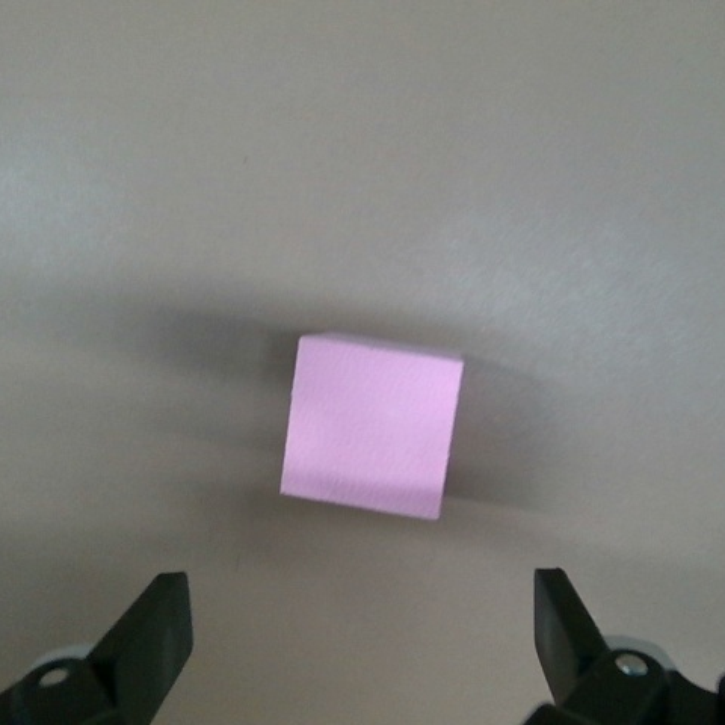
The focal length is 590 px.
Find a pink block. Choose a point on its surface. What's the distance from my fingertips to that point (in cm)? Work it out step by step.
Where the fingertips would meet: at (363, 577), depth ≈ 16.4 cm
Pink block: at (373, 401), depth ≈ 21.3 cm
Ahead = object depth - fingertip depth = 21.3 - 16.4 = 4.9 cm
Right of the fingertips ≈ 0.1 cm
Down from the fingertips ≈ -4.7 cm
Straight-line distance = sqrt(ahead^2 + right^2 + down^2) = sqrt(4.9^2 + 0.1^2 + (-4.7)^2) = 6.8 cm
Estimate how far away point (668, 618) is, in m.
0.271
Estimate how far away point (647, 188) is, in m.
0.258
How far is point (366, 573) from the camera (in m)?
0.279
